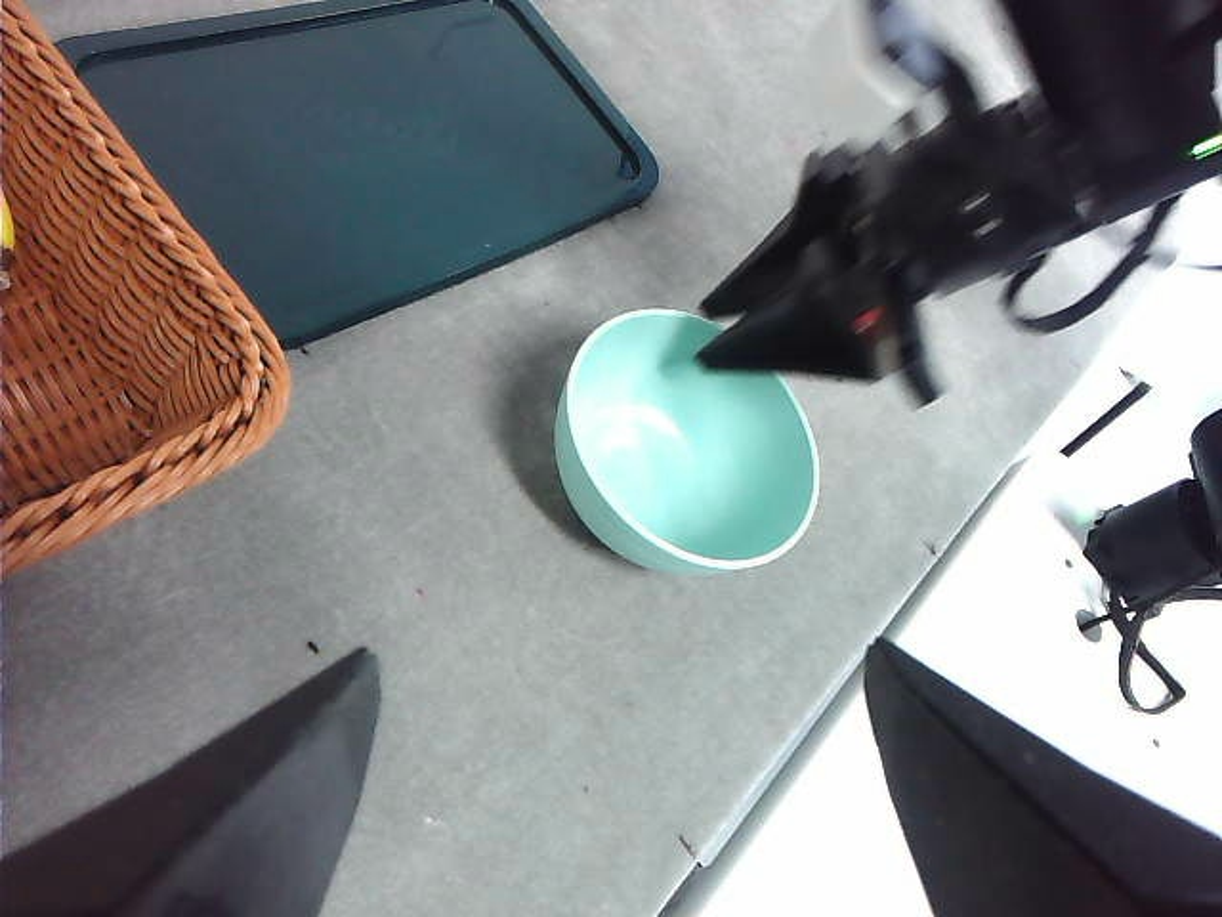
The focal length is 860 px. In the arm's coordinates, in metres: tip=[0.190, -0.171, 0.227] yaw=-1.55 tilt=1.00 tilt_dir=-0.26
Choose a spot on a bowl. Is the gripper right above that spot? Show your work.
Bowl: pixel (688, 449)
Going straight down, the gripper lands at: (381, 877)
Gap right in the picture ≈ 0.116 m
Gap up in the picture ≈ 0.192 m
Picture right, in the arm's axes = (cos(yaw), sin(yaw)) = (cos(-1.55), sin(-1.55)) = (0.021, -1.000)
Picture up, in the arm's axes = (-sin(yaw), cos(yaw)) = (1.000, 0.021)
Move = gap right × picture right + gap up × picture up = 0.116 × (0.021, -1.000) + 0.192 × (1.000, 0.021) = (0.194, -0.112) m
Goal = tip + move = (0.190, -0.171) + (0.194, -0.112) = (0.384, -0.283) m
Length of the move = √(0.194² + (-0.112)²) = 0.224 m
Lined up (within 0.02 m)? 0.224 ≥ 0.02, so no
